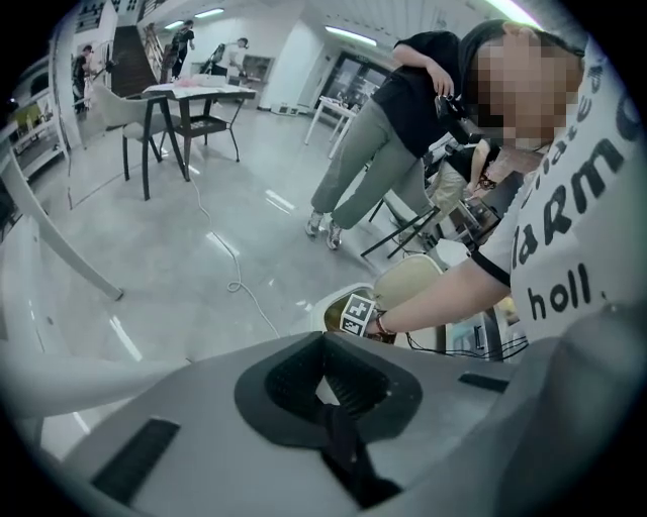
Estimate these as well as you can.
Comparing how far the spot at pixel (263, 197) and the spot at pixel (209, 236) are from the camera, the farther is the spot at pixel (263, 197).
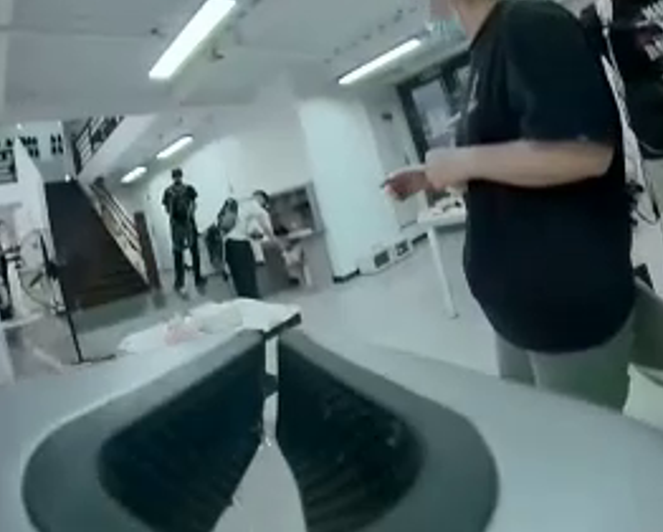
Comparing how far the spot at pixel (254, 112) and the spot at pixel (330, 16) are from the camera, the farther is the spot at pixel (254, 112).
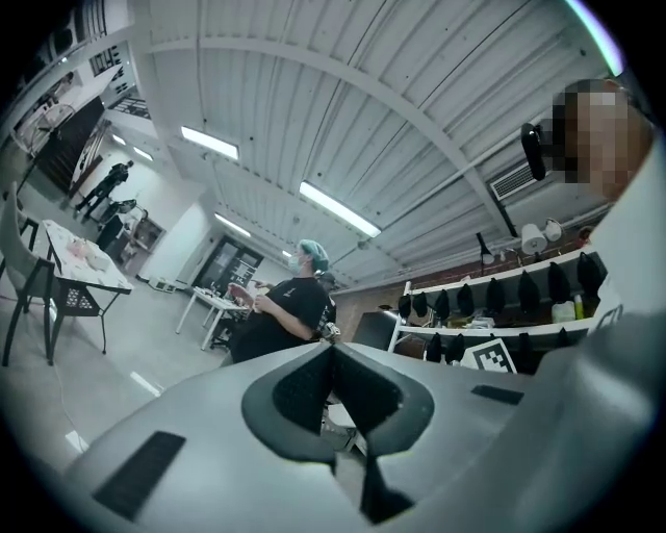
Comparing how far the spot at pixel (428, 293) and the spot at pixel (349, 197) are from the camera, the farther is the spot at pixel (349, 197).
